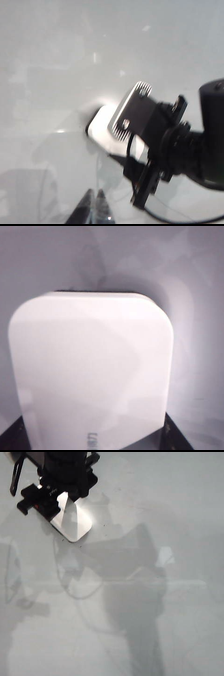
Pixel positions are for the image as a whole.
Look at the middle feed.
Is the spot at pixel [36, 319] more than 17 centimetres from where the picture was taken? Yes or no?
no
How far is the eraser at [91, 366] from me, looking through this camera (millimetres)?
83 millimetres
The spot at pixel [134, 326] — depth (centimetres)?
7.7 centimetres
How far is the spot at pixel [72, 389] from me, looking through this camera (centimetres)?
8.7 centimetres
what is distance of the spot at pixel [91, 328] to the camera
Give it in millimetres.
78 millimetres
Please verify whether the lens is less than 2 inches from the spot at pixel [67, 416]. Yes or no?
no
